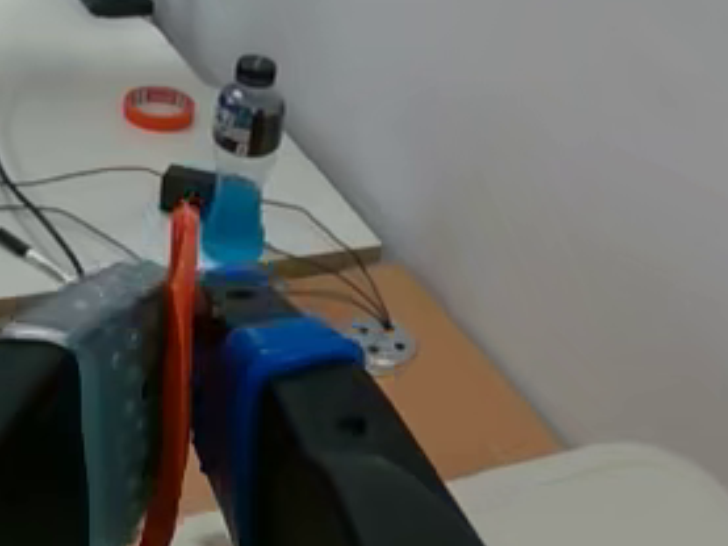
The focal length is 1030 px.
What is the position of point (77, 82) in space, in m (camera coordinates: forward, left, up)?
(1.342, 0.381, 0.253)

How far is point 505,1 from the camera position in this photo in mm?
946

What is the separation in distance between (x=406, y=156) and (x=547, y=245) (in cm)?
23.6

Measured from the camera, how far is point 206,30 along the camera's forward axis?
154.3cm

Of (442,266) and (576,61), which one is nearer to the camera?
(576,61)

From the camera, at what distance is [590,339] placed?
922 mm

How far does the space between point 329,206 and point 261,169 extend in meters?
0.178

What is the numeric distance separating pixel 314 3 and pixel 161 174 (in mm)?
280

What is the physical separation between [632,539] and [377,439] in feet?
1.777

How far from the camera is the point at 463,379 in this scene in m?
1.017

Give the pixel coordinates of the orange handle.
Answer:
(177, 447)

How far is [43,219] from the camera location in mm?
1076

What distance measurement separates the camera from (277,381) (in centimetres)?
9.9

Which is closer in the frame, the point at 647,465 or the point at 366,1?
the point at 647,465

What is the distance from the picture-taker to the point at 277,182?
122.9cm

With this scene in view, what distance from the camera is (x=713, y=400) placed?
81.2 cm

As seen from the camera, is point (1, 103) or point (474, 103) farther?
point (1, 103)

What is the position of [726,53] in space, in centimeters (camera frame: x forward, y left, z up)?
(75.0, -25.6, 15.6)
